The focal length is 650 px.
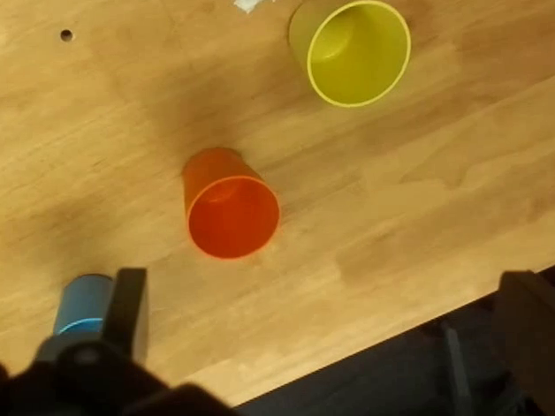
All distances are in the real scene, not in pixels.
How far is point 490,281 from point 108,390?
689 mm

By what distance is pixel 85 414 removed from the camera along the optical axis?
0.339 feet

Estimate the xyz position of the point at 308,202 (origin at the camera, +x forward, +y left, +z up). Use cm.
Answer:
(62.9, -2.9, 0.5)

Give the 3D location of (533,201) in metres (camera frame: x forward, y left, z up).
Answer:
(0.702, -0.258, 0.006)

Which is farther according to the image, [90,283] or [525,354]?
[90,283]

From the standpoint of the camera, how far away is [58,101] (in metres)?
0.515

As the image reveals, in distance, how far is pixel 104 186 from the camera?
562mm

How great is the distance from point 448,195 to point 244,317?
0.784 feet

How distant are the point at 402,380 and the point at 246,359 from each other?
1.033 m

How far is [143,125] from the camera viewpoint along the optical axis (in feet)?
1.790

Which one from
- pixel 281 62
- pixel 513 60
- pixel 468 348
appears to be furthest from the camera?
pixel 468 348

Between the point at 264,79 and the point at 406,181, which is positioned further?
the point at 406,181

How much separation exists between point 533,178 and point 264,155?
28.2 centimetres

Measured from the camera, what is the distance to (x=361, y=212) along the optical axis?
0.651 m

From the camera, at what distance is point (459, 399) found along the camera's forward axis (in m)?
1.667

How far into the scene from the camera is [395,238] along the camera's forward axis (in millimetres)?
678

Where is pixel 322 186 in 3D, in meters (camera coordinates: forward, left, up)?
(0.624, -0.041, 0.020)

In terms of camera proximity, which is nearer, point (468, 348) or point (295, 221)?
point (295, 221)

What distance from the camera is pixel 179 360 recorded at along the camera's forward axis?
2.228 feet

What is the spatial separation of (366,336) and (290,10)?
37.3 cm

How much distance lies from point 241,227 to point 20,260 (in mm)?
207

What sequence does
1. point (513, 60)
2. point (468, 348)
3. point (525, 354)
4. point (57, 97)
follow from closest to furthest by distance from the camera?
1. point (525, 354)
2. point (57, 97)
3. point (513, 60)
4. point (468, 348)

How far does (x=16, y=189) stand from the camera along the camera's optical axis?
540mm
